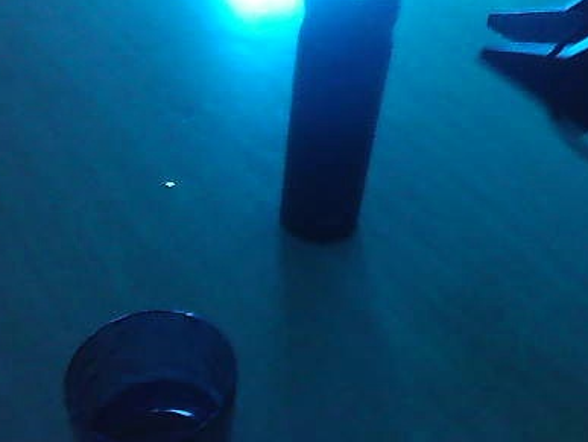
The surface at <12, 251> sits 20.7 inches from the camera.
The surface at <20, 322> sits 18.9 inches from the camera.
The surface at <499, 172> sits 25.4 inches from the camera.
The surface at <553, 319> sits 20.2 inches from the camera.
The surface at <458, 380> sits 18.4 inches from the camera.
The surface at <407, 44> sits 32.1 inches from the camera.
